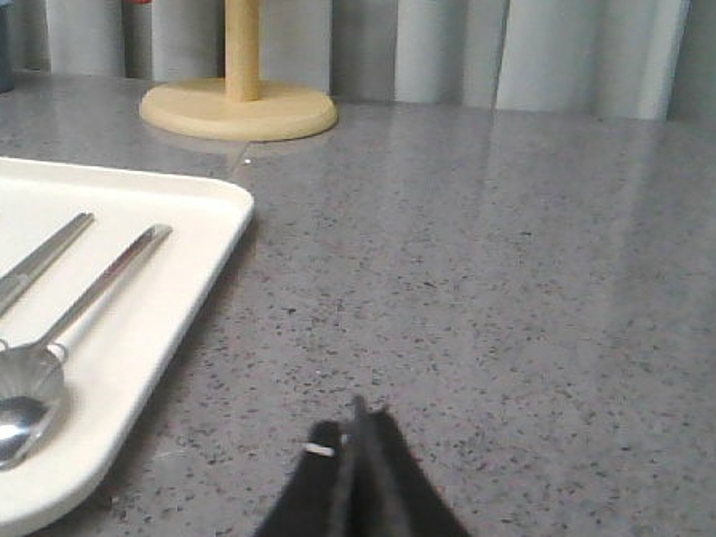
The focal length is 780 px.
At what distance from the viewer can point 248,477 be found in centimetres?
23.8

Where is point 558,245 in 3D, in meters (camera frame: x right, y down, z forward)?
(0.106, -0.012, 0.419)

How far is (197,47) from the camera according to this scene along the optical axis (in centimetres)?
68.5

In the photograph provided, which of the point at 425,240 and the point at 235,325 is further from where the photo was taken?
the point at 425,240

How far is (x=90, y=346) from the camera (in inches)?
11.70

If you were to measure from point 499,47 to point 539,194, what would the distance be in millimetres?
231

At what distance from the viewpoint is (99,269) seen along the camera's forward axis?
35.4 cm

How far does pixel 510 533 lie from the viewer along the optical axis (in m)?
0.225

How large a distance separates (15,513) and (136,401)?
54 mm

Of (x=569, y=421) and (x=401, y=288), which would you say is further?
(x=401, y=288)

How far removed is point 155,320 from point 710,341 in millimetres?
230

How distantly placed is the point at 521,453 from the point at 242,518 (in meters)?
0.094

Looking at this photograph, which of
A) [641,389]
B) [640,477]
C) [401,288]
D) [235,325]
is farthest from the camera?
[401,288]

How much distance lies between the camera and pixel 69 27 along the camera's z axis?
0.684 meters

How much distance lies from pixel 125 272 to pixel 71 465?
13.2cm

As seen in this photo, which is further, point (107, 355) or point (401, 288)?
point (401, 288)

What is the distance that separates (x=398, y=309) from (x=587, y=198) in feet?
0.659

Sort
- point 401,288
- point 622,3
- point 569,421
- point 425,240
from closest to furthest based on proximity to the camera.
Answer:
point 569,421, point 401,288, point 425,240, point 622,3

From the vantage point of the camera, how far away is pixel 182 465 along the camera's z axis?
24.2cm

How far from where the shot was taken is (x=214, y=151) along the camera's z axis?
1.740 ft

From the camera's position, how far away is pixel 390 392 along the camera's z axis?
0.284 meters

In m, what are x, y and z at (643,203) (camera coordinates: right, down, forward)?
(0.175, -0.040, 0.489)

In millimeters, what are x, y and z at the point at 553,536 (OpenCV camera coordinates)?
(55, 76, 226)
